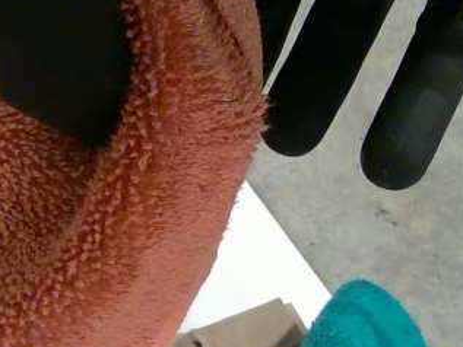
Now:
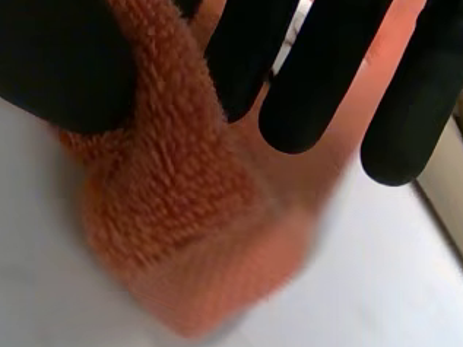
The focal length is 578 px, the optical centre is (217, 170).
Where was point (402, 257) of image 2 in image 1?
out of view
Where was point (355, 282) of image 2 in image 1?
out of view
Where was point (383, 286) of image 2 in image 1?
out of view
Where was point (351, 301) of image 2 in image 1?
out of view
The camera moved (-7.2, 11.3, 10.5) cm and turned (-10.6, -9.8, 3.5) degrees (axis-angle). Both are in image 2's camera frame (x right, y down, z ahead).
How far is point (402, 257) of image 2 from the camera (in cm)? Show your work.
Match in image 1: out of view, so can't triangulate
Depth by eye ≈ 17.7 cm
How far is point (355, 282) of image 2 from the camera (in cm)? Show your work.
Match in image 1: out of view, so can't triangulate
Depth by eye ≈ 15.8 cm
